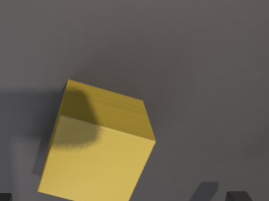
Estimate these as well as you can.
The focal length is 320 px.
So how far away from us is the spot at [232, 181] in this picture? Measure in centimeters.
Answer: about 19.3 cm
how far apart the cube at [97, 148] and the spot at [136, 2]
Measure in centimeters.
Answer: about 6.8 cm
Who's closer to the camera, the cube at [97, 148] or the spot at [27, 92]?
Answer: the cube at [97, 148]
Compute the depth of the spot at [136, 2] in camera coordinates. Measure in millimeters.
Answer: about 144 mm
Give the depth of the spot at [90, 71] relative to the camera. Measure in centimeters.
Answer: about 15.6 cm
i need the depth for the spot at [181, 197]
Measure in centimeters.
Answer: about 19.5 cm
